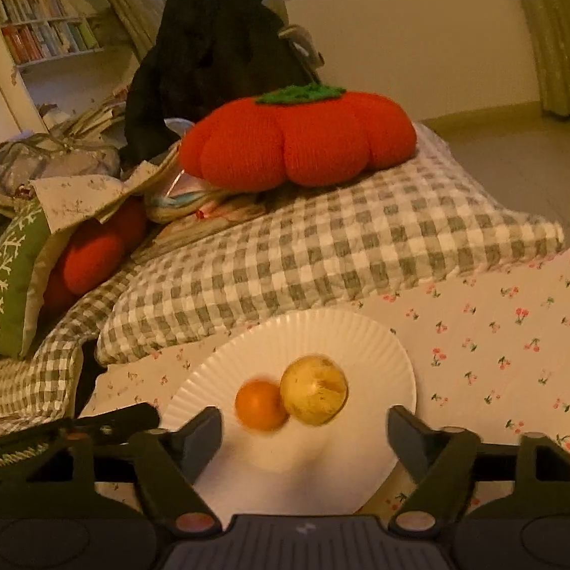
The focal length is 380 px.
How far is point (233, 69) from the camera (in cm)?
88.0
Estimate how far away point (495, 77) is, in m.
1.568
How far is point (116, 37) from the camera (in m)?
1.443
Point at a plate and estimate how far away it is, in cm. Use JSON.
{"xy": [300, 468], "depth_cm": 25.2}
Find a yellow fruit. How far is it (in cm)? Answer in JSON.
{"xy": [314, 389], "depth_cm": 25.9}
